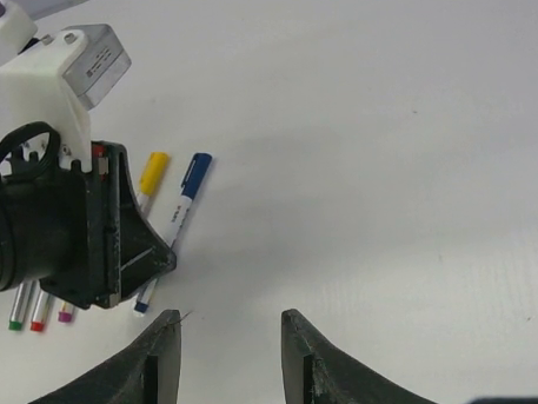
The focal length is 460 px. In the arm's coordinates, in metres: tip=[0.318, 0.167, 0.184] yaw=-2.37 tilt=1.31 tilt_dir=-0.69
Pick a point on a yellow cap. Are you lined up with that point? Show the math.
Yellow cap: pixel (153, 171)
Where the gripper would land, going straight down: (333, 391)
Offset right in the picture ~ -0.133 m
Offset up in the picture ~ 0.188 m
Picture right, in the arm's axes = (cos(yaw), sin(yaw)) = (cos(-2.37), sin(-2.37)) = (-0.717, -0.697)
Picture up, in the arm's axes = (-sin(yaw), cos(yaw)) = (0.697, -0.717)
Move = offset right * picture right + offset up * picture up = -0.133 * (-0.717, -0.697) + 0.188 * (0.697, -0.717) = (0.226, -0.042) m
New position = tip + move = (0.318, 0.167) + (0.226, -0.042) = (0.544, 0.125) m
Distance to move = sqrt(0.226**2 + (-0.042)**2) = 0.230 m
Lined up (within 0.02 m)? 0.230 >= 0.02, so no
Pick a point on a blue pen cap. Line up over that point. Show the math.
Blue pen cap: pixel (200, 161)
Where the gripper would land, going straight down: (333, 391)
Offset right in the picture ~ -0.090 m
Offset up in the picture ~ 0.187 m
Picture right, in the arm's axes = (cos(yaw), sin(yaw)) = (cos(-2.37), sin(-2.37)) = (-0.717, -0.697)
Picture up, in the arm's axes = (-sin(yaw), cos(yaw)) = (0.697, -0.717)
Move = offset right * picture right + offset up * picture up = -0.090 * (-0.717, -0.697) + 0.187 * (0.697, -0.717) = (0.195, -0.071) m
New position = tip + move = (0.318, 0.167) + (0.195, -0.071) = (0.513, 0.096) m
Distance to move = sqrt(0.195**2 + (-0.071)**2) = 0.208 m
Lined up before the move (within 0.02 m)? 0.208 >= 0.02, so no
